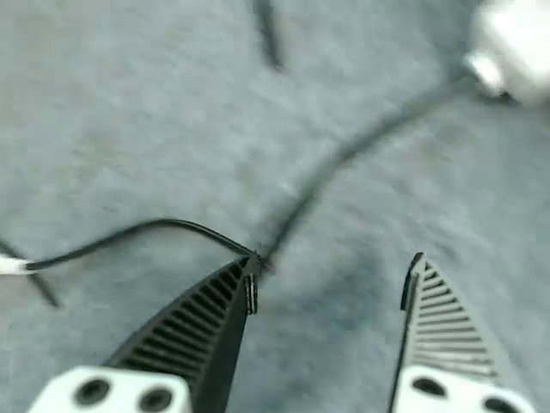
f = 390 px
the point at column 325, row 360 distance from lens: 139 millimeters.
line length the point at column 11, row 260 to the point at column 65, row 248: 23 millimeters.
the point at column 65, row 248 camera range: 187 millimeters.
the point at column 408, row 52 distance from lens: 149 millimeters.
estimated 3D distance, the point at column 394, row 318 to the point at column 408, row 52: 99 millimeters.
